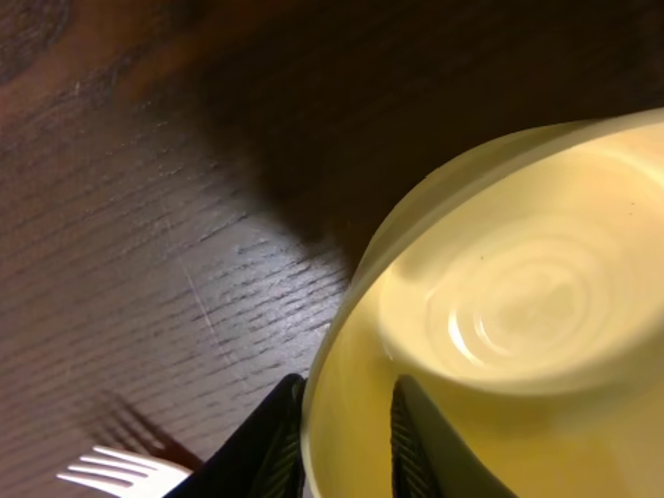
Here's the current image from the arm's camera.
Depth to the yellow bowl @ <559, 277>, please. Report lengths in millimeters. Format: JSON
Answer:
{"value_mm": 110}
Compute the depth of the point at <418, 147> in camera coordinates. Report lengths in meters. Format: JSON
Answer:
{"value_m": 0.106}
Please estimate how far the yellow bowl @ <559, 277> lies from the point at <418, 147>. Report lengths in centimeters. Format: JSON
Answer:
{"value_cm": 4.8}
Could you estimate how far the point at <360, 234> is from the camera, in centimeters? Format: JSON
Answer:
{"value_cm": 11.6}
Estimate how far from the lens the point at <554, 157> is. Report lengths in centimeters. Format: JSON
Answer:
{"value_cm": 9.7}
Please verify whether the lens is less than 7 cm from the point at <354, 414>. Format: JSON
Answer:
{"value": false}
